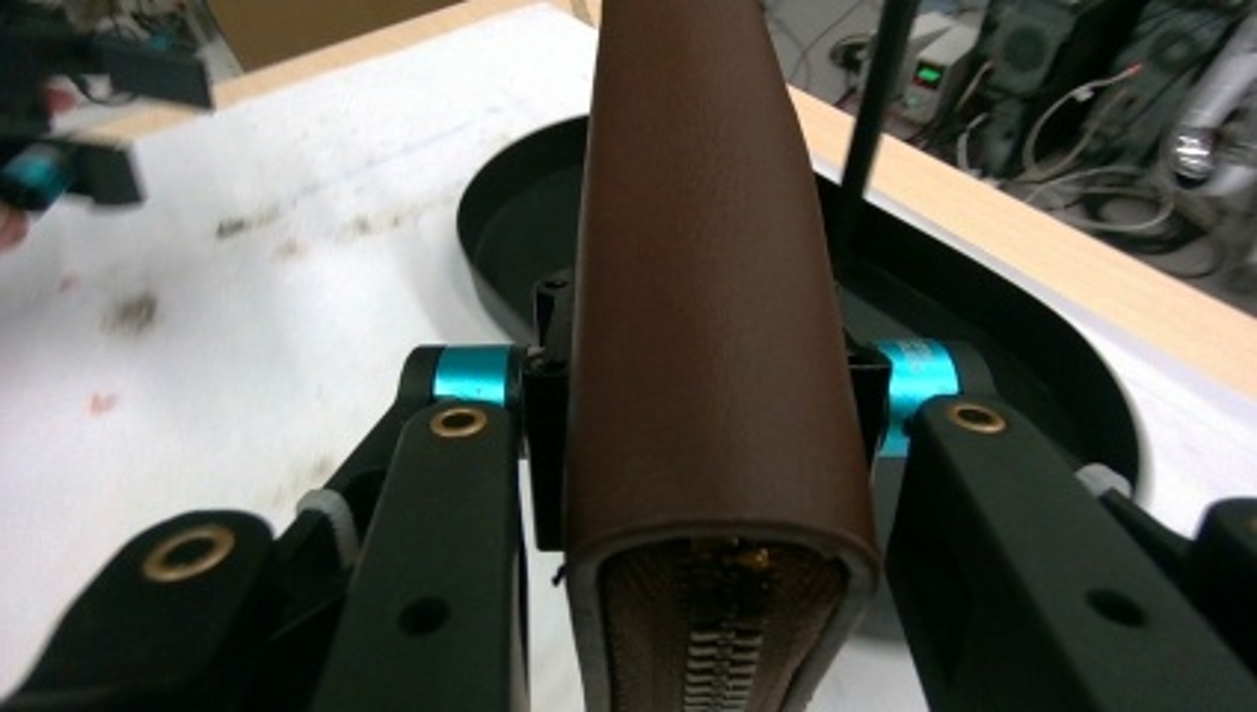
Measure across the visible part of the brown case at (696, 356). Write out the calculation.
Physical size ≈ 3.2 cm
Endpoints: (573, 356), (843, 356)
Size in the image = 843 - 573 = 270 px
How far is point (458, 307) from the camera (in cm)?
30.1
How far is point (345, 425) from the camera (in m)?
0.259
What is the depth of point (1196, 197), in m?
1.322
